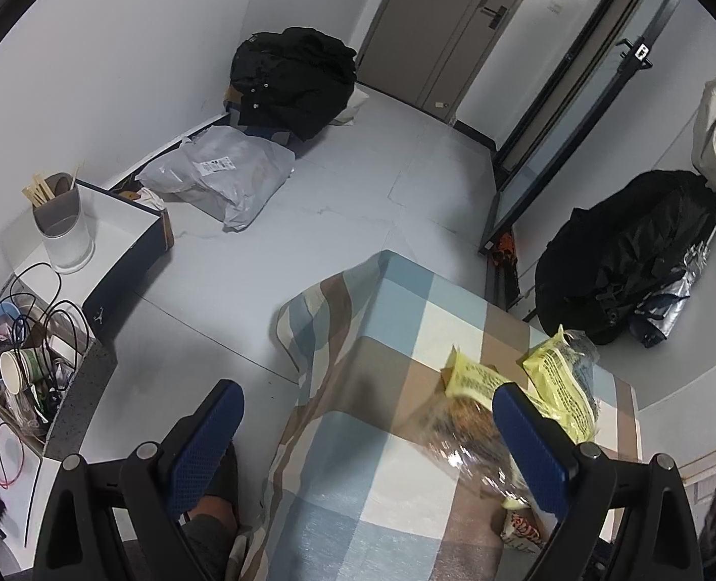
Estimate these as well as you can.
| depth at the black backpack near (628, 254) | 37 centimetres |
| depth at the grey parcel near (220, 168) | 72 centimetres |
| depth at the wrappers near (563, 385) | 25 centimetres |
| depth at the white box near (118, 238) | 51 centimetres |
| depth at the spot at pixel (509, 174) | 150 centimetres |
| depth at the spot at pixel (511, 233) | 116 centimetres |
